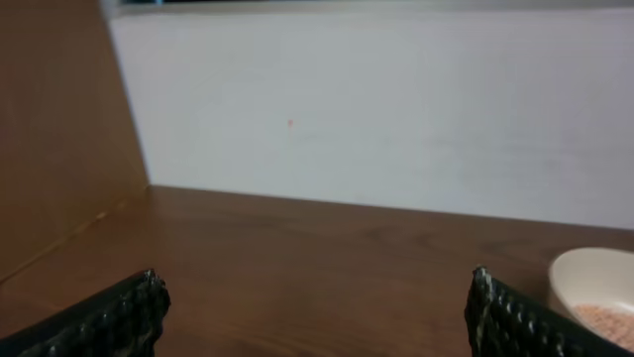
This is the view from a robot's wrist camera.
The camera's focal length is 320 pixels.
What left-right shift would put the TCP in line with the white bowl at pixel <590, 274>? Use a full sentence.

The side offset from the fingertips to the white bowl at pixel <590, 274> works out to 31.8 cm right.

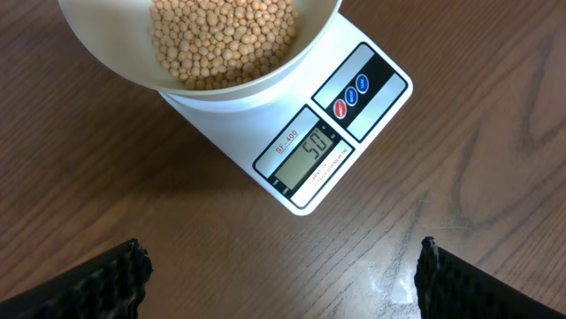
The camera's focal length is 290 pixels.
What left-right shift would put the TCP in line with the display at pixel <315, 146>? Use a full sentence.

The side offset from the fingertips to the display at pixel <315, 146> works out to 2.5 cm right.

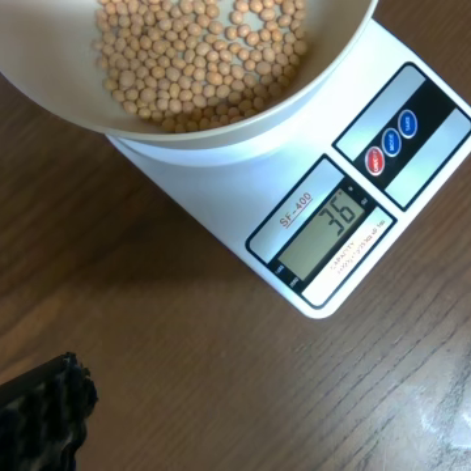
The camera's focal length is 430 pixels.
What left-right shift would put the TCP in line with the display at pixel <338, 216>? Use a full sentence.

The side offset from the fingertips to the display at pixel <338, 216> works out to 2.5 cm right.

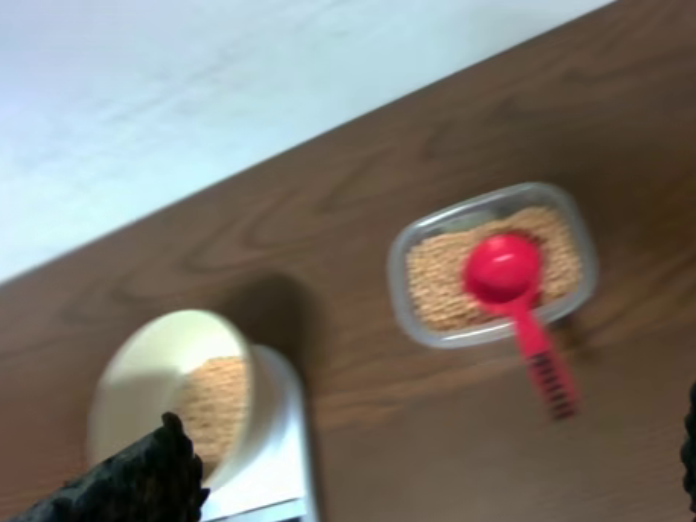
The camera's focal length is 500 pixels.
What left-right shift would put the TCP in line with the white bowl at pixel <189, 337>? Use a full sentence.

The side offset from the fingertips to the white bowl at pixel <189, 337> works out to 22.7 cm left.

